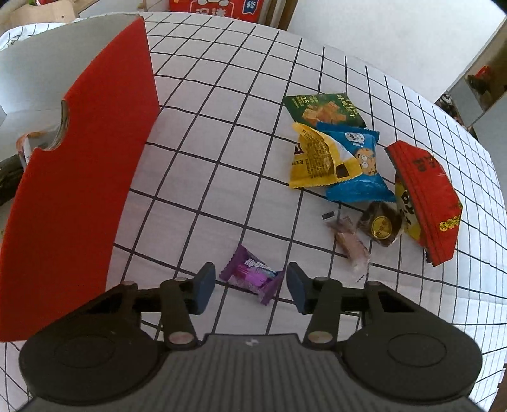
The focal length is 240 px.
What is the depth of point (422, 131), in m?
0.27
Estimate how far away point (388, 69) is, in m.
0.79
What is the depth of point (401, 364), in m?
0.04
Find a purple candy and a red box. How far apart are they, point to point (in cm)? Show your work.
Purple candy: at (251, 274), depth ~ 16.4 cm
Red box: at (79, 177), depth ~ 10.4 cm
Difference across the image ~ 11.3 cm
Depth difference = 16.4 - 10.4 = 6.0 cm
Distance = sqrt(difference across the image**2 + depth difference**2) = sqrt(11.3**2 + 6.0**2) = 12.8 cm
